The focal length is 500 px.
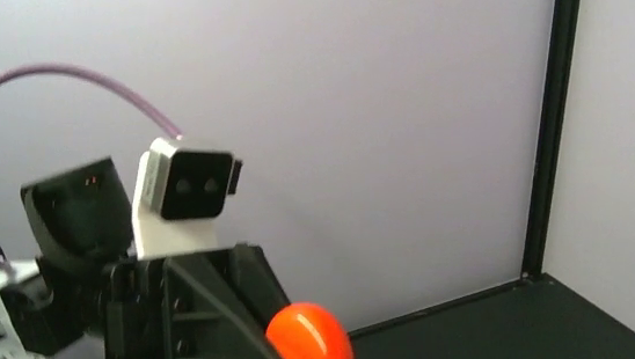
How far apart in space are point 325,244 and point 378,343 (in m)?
0.181

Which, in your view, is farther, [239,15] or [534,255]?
[534,255]

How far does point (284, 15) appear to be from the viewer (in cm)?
68.1

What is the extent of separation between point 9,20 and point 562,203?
0.922 meters

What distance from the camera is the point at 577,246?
3.017 ft

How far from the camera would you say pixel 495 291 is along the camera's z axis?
0.938 metres

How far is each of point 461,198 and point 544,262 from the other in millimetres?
258

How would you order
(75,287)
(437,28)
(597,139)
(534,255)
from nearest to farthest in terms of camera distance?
(75,287)
(437,28)
(597,139)
(534,255)

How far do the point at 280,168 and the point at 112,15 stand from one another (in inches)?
12.05

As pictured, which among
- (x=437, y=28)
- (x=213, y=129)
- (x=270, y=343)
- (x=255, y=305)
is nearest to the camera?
(x=270, y=343)

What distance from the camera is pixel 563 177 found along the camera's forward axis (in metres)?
0.922

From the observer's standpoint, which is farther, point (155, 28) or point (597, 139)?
point (597, 139)

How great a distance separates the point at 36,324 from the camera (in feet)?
1.159

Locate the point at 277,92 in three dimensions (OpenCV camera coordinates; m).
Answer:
(-0.056, -0.125, 0.717)

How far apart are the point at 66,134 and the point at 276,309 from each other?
19.59 inches

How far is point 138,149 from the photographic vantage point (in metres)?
0.676

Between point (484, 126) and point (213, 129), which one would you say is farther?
point (484, 126)

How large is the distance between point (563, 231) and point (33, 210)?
0.911 meters

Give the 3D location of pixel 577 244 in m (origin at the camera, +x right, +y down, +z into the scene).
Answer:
(0.487, 0.122, 0.920)

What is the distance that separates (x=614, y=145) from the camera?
0.806m

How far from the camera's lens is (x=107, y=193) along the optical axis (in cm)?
32.9

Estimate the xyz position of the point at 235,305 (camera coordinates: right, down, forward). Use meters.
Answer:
(-0.038, 0.059, 0.240)

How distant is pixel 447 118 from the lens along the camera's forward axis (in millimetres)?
842
